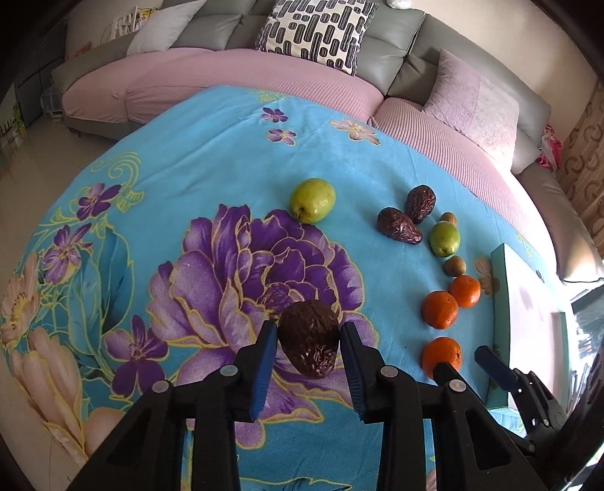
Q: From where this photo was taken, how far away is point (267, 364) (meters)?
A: 0.090
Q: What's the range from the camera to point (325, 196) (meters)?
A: 0.200
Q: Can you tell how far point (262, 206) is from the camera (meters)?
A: 0.207
